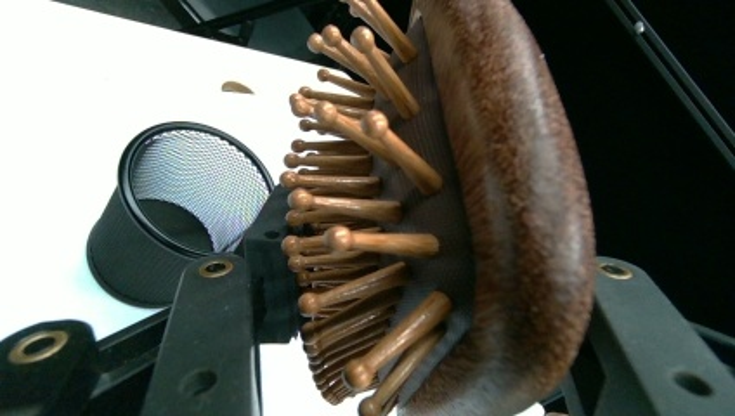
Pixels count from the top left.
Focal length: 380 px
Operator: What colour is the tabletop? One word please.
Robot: White
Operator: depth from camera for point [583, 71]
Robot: ~106.6 cm
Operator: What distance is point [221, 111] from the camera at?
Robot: ~37.9 cm
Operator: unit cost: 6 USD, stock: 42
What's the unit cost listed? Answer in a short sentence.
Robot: The unit cost is 6 USD.
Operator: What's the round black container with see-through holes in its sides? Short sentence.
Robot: It's a mesh cup, like a pen holder.
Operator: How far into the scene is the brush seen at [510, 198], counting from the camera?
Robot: ~5.2 cm
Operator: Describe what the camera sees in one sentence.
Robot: A wooden hairbrush with rounded pins is held up close in a black gripper, with a black mesh cup on a white surface behind it.
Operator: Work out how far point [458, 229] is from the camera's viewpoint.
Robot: ~6.4 cm
